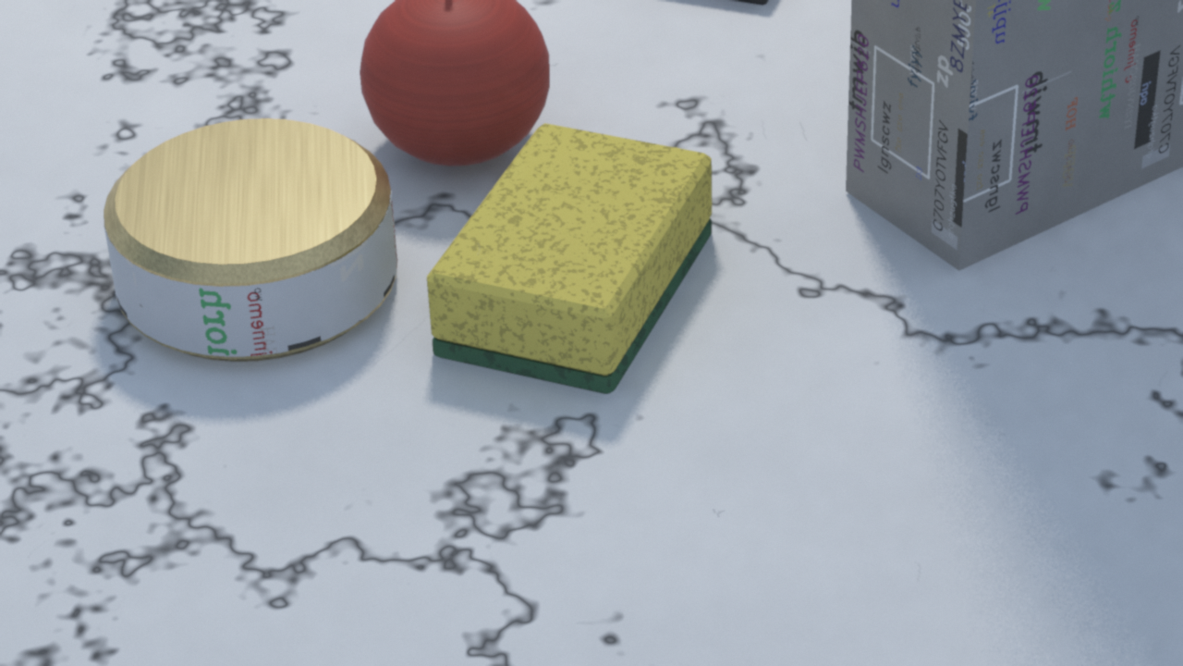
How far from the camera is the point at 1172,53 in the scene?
0.807 meters

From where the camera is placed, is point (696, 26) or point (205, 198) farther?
point (696, 26)

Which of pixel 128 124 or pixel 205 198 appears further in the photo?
pixel 128 124

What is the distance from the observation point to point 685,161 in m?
0.798

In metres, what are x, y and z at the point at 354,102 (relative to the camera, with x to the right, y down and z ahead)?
(-0.079, -0.077, 0.887)

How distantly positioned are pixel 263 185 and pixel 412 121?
6.1 cm

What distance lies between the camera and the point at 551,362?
75.6 cm

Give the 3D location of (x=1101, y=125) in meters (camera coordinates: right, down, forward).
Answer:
(0.154, -0.063, 0.804)

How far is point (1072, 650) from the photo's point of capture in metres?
0.668

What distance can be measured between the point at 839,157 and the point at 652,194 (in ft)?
0.302

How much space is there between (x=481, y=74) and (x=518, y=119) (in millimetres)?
22

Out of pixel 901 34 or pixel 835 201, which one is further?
pixel 835 201

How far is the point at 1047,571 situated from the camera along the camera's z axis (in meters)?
0.692

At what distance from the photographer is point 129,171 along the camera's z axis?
0.794 meters

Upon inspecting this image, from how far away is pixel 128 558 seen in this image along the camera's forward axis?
0.707m

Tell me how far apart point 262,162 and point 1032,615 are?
27.1cm

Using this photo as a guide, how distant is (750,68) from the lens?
2.940 ft

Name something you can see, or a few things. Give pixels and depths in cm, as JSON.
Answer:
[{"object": "sponge", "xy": [571, 257], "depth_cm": 76.0}]
